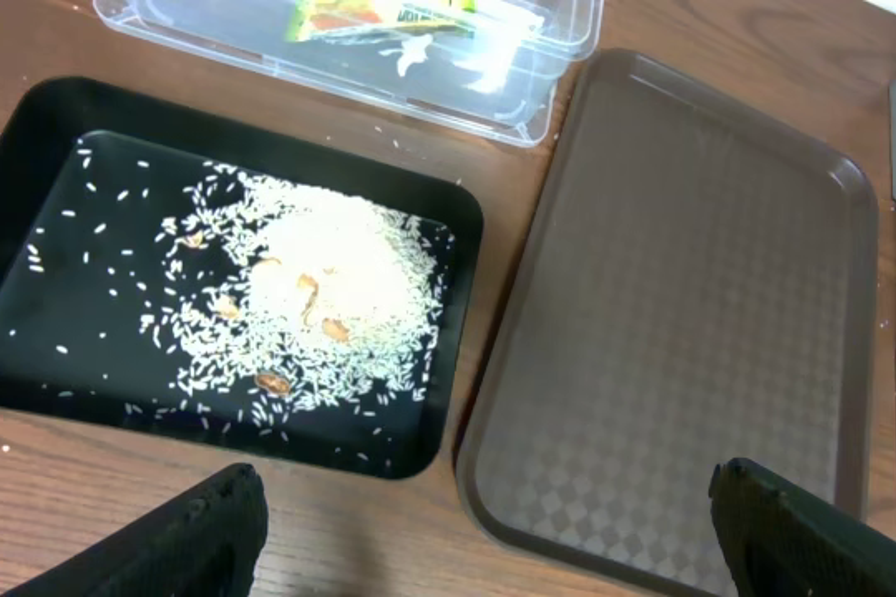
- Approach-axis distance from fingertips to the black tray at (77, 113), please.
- That'd be 27.3 cm.
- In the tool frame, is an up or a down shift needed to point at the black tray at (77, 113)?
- It's up.
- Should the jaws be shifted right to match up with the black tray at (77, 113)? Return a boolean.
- false
